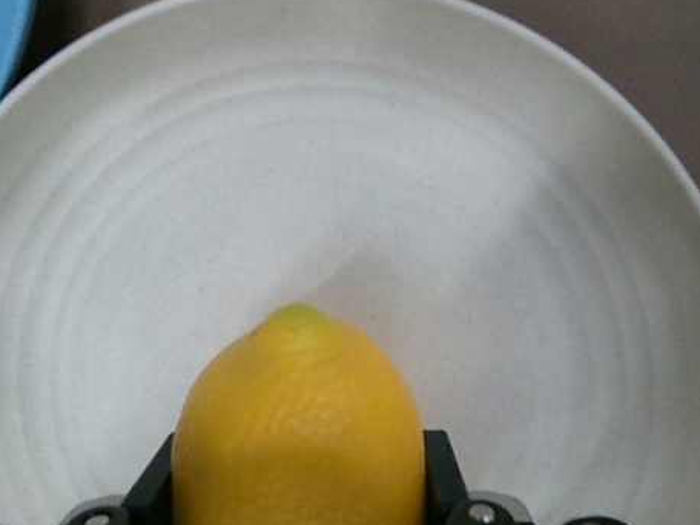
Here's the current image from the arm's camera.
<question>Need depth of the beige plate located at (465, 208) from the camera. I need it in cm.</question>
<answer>15.9cm</answer>
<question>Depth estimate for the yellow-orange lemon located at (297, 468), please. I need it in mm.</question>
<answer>131mm</answer>
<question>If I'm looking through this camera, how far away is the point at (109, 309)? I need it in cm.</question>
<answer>16.4cm</answer>
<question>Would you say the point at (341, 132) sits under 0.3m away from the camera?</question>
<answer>yes</answer>
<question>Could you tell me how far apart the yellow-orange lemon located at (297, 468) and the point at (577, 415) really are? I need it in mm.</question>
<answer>83mm</answer>
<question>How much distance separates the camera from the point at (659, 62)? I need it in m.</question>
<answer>0.171m</answer>
